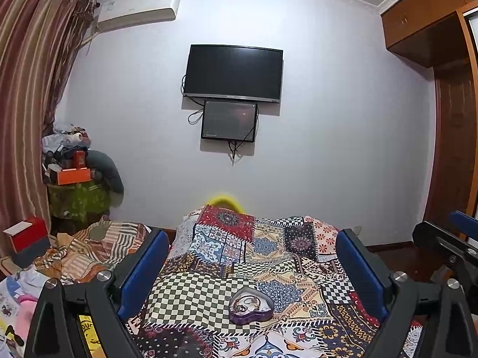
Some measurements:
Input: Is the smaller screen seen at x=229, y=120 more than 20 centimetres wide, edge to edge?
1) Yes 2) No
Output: 1
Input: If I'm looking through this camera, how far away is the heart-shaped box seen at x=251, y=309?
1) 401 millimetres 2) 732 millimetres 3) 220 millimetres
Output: 1
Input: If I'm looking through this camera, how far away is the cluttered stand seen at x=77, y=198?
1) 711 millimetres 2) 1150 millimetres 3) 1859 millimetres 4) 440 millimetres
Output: 2
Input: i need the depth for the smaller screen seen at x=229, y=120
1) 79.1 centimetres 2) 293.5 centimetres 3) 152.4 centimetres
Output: 3
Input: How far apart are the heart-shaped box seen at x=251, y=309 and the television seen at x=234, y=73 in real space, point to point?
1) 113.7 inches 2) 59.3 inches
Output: 2
